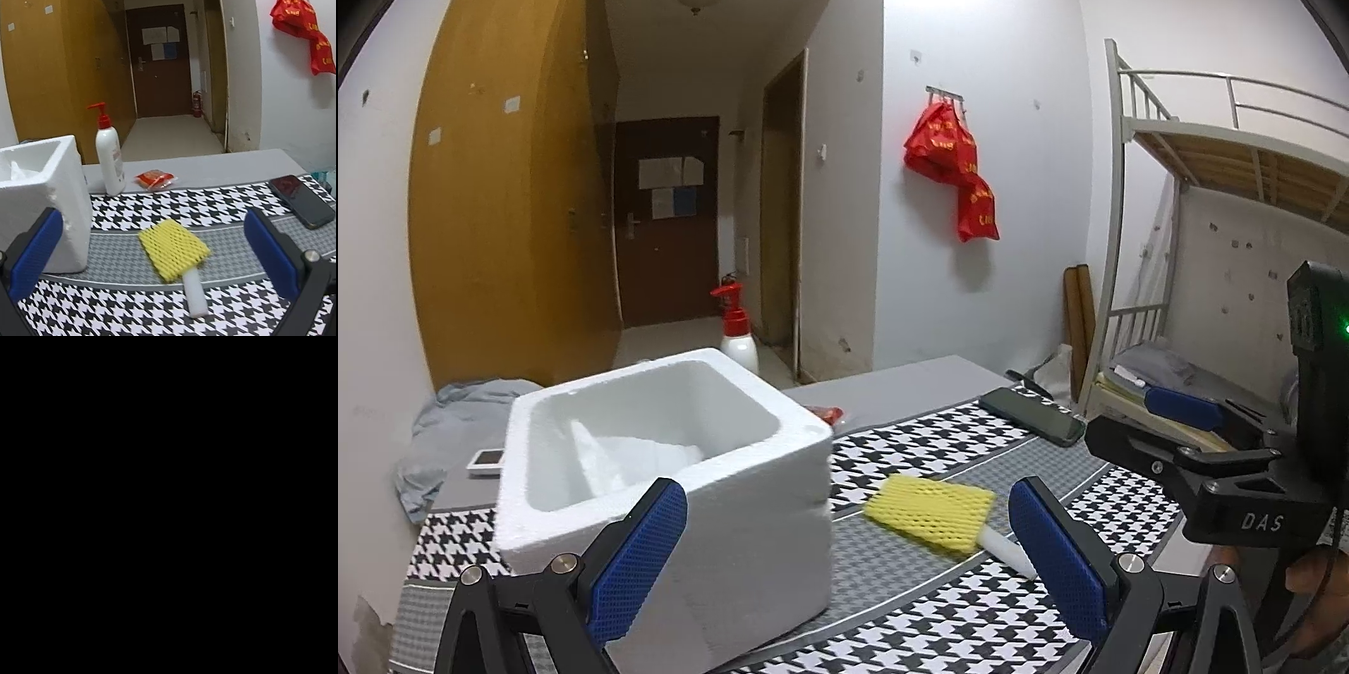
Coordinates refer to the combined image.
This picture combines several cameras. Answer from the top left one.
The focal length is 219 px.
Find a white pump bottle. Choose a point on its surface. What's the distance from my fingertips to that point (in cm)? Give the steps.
Where the fingertips would meet: pixel (154, 206), depth ≈ 12.9 cm
White pump bottle: pixel (109, 157), depth ≈ 43.8 cm
Ahead = object depth - fingertip depth = 43.8 - 12.9 = 30.9 cm
Right of the fingertips ≈ -8.8 cm
Down from the fingertips ≈ -1.5 cm
Distance = √(ahead² + right² + down²) = √(30.9² + (-8.8)² + (-1.5)²) = 32.2 cm
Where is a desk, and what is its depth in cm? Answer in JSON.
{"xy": [241, 324], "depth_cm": 17.4}
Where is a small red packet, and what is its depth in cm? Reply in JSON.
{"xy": [154, 180], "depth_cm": 47.0}
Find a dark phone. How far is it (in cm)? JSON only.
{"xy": [301, 201], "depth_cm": 33.8}
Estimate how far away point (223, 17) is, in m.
1.729
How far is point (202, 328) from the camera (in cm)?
18.0
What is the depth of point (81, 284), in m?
0.254
